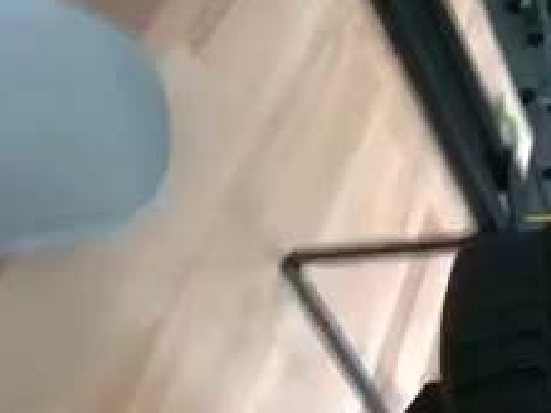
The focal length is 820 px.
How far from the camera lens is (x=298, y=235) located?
442 millimetres

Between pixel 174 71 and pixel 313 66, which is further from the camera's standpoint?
pixel 313 66

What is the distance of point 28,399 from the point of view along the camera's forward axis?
29.6 cm

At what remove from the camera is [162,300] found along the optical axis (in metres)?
0.354

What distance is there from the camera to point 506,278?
0.091 m

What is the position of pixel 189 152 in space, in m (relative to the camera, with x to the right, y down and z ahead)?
(-0.035, -0.023, 0.381)

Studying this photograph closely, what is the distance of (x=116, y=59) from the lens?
314mm

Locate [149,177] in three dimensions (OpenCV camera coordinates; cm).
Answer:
(-4.3, -1.0, 31.7)

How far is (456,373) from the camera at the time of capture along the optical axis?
0.087 metres

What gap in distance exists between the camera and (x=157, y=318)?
0.350m

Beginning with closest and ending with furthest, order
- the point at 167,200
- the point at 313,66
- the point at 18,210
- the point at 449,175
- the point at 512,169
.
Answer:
1. the point at 18,210
2. the point at 167,200
3. the point at 313,66
4. the point at 449,175
5. the point at 512,169

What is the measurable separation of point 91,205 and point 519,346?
23.0cm

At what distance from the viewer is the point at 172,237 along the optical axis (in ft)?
1.195

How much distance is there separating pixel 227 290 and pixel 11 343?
0.114 metres

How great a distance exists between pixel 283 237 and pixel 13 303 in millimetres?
162

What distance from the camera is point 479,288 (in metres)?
0.091

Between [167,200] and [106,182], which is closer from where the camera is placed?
[106,182]

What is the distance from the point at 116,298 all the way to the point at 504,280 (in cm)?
26.0

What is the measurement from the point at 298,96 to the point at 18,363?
0.222 meters

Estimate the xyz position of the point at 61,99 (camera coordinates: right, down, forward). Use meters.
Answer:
(-0.068, -0.034, 0.295)

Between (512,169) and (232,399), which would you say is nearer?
(232,399)

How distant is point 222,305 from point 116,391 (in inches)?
2.86

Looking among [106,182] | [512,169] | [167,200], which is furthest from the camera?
[512,169]
